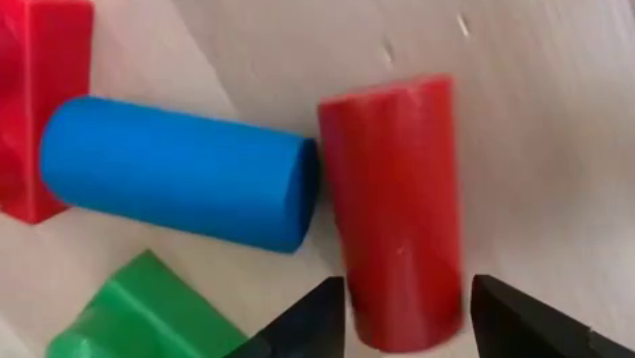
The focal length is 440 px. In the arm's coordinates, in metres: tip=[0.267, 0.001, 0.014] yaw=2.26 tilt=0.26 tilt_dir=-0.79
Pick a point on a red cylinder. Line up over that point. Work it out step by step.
Red cylinder: at (388, 134)
Going straight down, the gripper lands at: (411, 305)
Offset right in the picture ≈ -0.005 m
Offset up in the picture ≈ 0.043 m
Picture right, in the arm's axes = (cos(yaw), sin(yaw)) = (cos(2.26), sin(2.26)) = (-0.636, 0.772)
Picture up, in the arm's axes = (-sin(yaw), cos(yaw)) = (-0.772, -0.636)
Move = offset right * picture right + offset up * picture up = -0.005 * (-0.636, 0.772) + 0.043 * (-0.772, -0.636) = (-0.030, -0.031) m
New position = tip + move = (0.267, 0.001) + (-0.030, -0.031) = (0.237, -0.030) m
Distance to move = sqrt((-0.030)^2 + (-0.031)^2) = 0.043 m
Lined up before moving (within 0.02 m)? 0.043 >= 0.02, so no
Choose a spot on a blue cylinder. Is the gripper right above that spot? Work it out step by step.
Blue cylinder: at (212, 177)
Going straight down, the gripper lands at: (411, 305)
Offset right in the picture ≈ -0.044 m
Offset up in the picture ≈ 0.032 m
Picture right, in the arm's axes = (cos(yaw), sin(yaw)) = (cos(2.26), sin(2.26)) = (-0.636, 0.772)
Picture up, in the arm's axes = (-sin(yaw), cos(yaw)) = (-0.772, -0.636)
Move = offset right * picture right + offset up * picture up = -0.044 * (-0.636, 0.772) + 0.032 * (-0.772, -0.636) = (0.003, -0.054) m
New position = tip + move = (0.267, 0.001) + (0.003, -0.054) = (0.270, -0.053) m
Distance to move = sqrt(0.003^2 + (-0.054)^2) = 0.054 m
Lined up (within 0.02 m)? 0.054 >= 0.02, so no
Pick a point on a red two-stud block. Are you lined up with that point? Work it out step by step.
Red two-stud block: at (12, 30)
Going straight down, the gripper lands at: (411, 305)
Offset right in the picture ≈ -0.095 m
Offset up in the picture ≈ 0.063 m
Picture right, in the arm's axes = (cos(yaw), sin(yaw)) = (cos(2.26), sin(2.26)) = (-0.636, 0.772)
Picture up, in the arm's axes = (-sin(yaw), cos(yaw)) = (-0.772, -0.636)
Move = offset right * picture right + offset up * picture up = -0.095 * (-0.636, 0.772) + 0.063 * (-0.772, -0.636) = (0.012, -0.113) m
New position = tip + move = (0.267, 0.001) + (0.012, -0.113) = (0.279, -0.112) m
Distance to move = sqrt(0.012^2 + (-0.113)^2) = 0.114 m
Lined up (within 0.02 m)? 0.114 >= 0.02, so no
